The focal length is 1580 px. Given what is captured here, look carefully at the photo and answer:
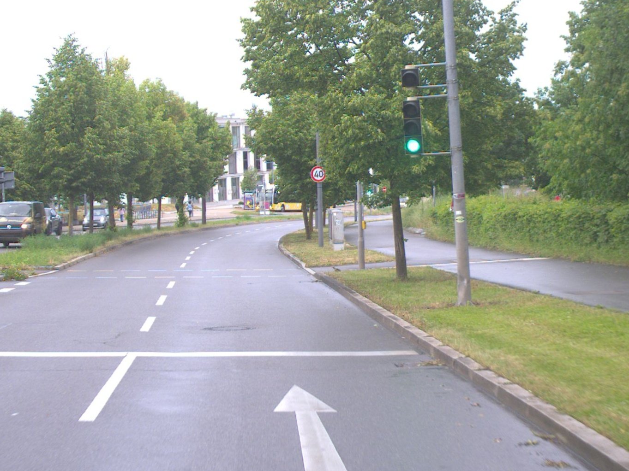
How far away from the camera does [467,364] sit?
49.5ft

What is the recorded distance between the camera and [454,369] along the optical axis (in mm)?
14821

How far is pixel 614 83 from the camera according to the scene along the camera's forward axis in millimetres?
38500

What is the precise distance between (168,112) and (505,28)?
44.8 m

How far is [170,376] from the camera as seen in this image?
45.9 feet

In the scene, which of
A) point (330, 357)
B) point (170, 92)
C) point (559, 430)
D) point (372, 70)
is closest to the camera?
point (559, 430)

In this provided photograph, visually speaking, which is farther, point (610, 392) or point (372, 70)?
point (372, 70)

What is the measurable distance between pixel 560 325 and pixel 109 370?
576 centimetres

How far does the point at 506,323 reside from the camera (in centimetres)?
1821

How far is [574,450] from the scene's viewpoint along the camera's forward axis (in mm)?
9859

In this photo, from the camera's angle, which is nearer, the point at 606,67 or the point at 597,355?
the point at 597,355

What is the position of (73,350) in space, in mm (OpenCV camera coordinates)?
(-2516, 1191, 16492)

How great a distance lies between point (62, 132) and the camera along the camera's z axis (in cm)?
5948

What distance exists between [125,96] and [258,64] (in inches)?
1502

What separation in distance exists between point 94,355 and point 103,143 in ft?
142

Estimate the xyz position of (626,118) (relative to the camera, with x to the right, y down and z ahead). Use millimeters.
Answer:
(7285, -2721, 37008)

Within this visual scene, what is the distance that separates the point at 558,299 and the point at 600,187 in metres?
23.4

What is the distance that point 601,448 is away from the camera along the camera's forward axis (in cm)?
970

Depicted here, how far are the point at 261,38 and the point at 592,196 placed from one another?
1165 cm

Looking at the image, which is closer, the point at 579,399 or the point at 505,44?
the point at 579,399

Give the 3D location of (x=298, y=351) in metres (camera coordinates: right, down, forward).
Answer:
(-0.17, 1.21, 16.53)

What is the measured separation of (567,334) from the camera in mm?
16685

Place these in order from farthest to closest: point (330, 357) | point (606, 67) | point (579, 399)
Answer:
1. point (606, 67)
2. point (330, 357)
3. point (579, 399)
